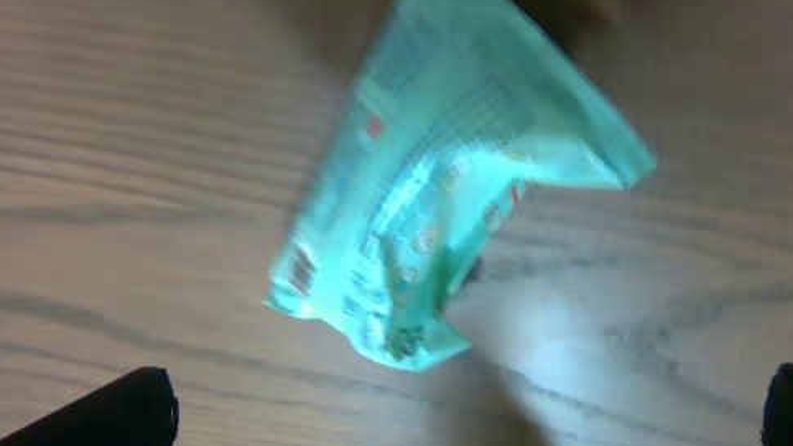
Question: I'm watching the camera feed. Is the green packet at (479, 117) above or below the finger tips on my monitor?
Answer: above

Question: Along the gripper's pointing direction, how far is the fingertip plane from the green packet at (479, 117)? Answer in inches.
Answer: 2.3

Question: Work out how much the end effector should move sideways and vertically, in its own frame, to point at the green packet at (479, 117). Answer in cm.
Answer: right: 1.5 and up: 3.5

